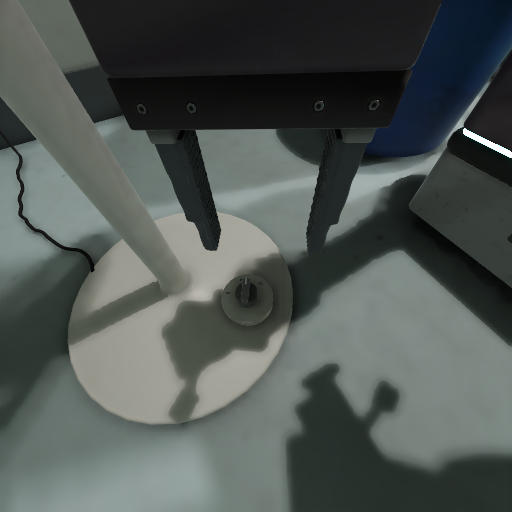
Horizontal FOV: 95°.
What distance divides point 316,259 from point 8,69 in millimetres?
360

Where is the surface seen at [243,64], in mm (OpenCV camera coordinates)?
(-4, -66, 80)

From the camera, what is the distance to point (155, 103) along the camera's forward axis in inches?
3.68

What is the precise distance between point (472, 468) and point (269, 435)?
206 mm

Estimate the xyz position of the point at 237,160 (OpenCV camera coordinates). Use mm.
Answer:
(-43, -221, 541)

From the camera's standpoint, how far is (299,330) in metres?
0.321

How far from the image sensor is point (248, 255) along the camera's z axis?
14.35 inches

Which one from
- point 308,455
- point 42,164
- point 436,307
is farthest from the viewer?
point 42,164

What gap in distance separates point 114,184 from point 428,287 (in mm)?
412

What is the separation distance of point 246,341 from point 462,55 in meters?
0.534

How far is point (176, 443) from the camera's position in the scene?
0.260 m

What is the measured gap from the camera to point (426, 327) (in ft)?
1.032

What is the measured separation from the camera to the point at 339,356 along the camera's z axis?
0.300 metres

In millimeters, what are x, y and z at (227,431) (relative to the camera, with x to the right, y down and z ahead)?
(-32, 198, 264)

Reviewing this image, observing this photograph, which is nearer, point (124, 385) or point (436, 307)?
point (124, 385)

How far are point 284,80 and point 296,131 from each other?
57.9 cm

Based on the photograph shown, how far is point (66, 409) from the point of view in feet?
0.931

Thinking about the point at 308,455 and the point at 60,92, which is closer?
the point at 60,92

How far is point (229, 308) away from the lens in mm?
305

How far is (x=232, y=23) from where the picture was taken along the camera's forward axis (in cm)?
7.2

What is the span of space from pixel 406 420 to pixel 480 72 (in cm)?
54.4

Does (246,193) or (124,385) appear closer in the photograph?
(124,385)

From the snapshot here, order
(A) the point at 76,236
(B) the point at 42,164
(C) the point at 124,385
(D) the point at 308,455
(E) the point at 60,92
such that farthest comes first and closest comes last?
(B) the point at 42,164, (A) the point at 76,236, (C) the point at 124,385, (D) the point at 308,455, (E) the point at 60,92
